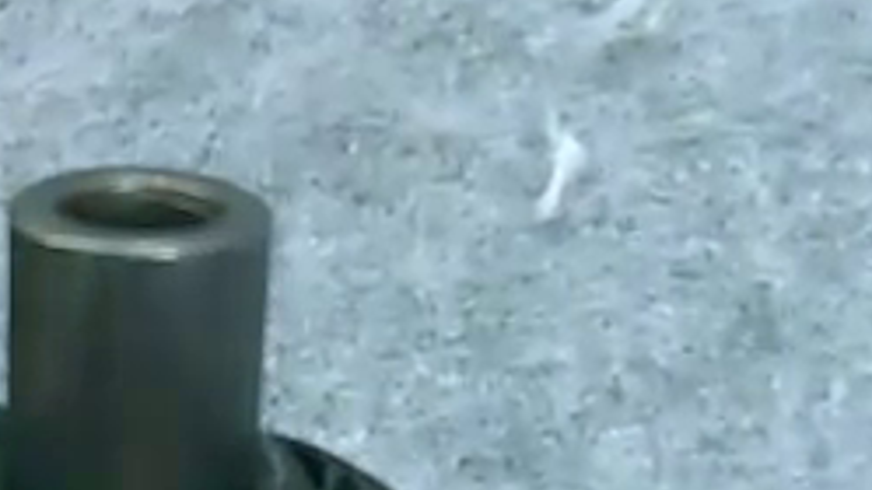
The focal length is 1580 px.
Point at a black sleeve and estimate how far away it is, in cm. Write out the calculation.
Location: (138, 379)
Opposite edges: (20, 435), (266, 436)
Size in pixels = √((266 − 20)² + (436 − 435)²) = 246 px
True size ≈ 1.8 cm
Distance = focal length × true size / size in pixels = 1580 × 1.8 / 246 = 11.6 cm
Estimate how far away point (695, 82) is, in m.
0.182
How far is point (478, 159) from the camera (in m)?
0.185
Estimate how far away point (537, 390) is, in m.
0.179
